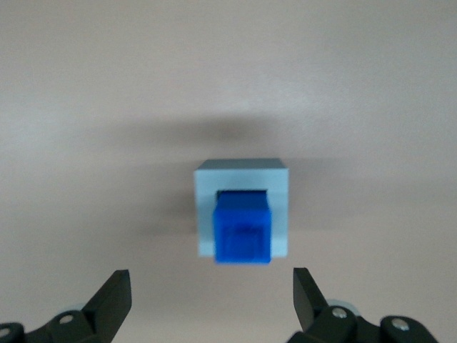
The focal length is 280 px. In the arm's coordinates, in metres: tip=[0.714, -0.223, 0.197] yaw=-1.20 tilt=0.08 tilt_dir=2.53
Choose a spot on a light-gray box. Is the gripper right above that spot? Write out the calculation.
Light-gray box: at (243, 179)
Spot straight below the gripper: (225, 224)
Offset right in the image ≈ 0.013 m
Offset up in the image ≈ 0.025 m
Image right, in the arm's axes = (cos(yaw), sin(yaw)) = (cos(-1.20), sin(-1.20)) = (0.362, -0.932)
Image up, in the arm's axes = (-sin(yaw), cos(yaw)) = (0.932, 0.362)
Move = offset right * image right + offset up * image up = 0.013 * (0.362, -0.932) + 0.025 * (0.932, 0.362) = (0.028, -0.003) m
Target = tip + move = (0.714, -0.223) + (0.028, -0.003) = (0.742, -0.226) m
Distance to move = sqrt(0.028^2 + (-0.003)^2) = 0.028 m
Lined up (within 0.02 m)? 0.028 >= 0.02, so no
